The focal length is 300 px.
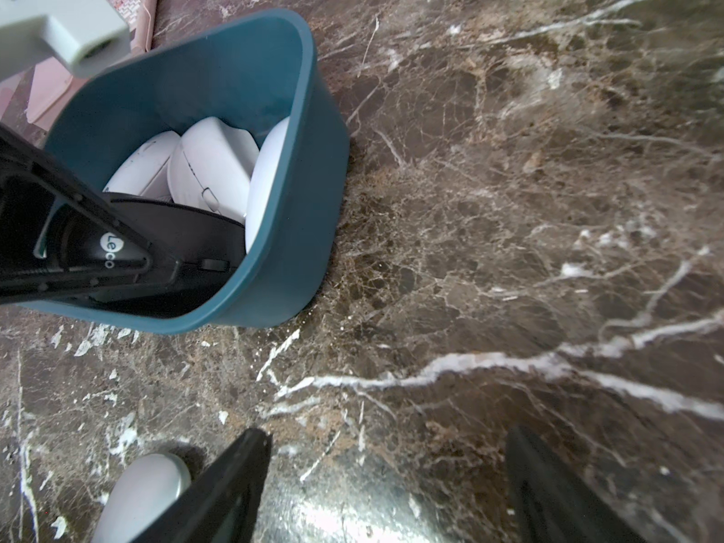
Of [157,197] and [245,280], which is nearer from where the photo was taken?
[245,280]

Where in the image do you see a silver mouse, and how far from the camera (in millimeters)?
(145, 493), 174 millimeters

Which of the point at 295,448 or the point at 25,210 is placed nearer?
the point at 25,210

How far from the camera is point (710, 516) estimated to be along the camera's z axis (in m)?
0.09

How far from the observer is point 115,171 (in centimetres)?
27.9

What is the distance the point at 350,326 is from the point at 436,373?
5.3cm

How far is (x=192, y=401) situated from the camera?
0.20 meters

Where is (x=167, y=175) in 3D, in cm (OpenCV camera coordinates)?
(-14.2, -6.6, 23.5)

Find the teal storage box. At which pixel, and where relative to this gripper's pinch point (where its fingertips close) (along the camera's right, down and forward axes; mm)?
(279, 197), offset (-40, -79, 31)

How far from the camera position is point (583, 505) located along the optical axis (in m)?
0.06

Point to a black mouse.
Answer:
(172, 234)

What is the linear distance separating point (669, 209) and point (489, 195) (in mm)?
74

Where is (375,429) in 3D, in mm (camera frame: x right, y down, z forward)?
(7, 72, 148)

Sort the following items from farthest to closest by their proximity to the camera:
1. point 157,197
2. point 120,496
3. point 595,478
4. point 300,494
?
point 157,197
point 120,496
point 300,494
point 595,478

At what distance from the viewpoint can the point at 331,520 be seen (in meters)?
0.15

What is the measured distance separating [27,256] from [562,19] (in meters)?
0.27

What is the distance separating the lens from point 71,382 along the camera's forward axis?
26.4cm

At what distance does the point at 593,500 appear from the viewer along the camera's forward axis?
62 millimetres

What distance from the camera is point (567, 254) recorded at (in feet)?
0.43

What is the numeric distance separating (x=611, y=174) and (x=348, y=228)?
0.14 meters
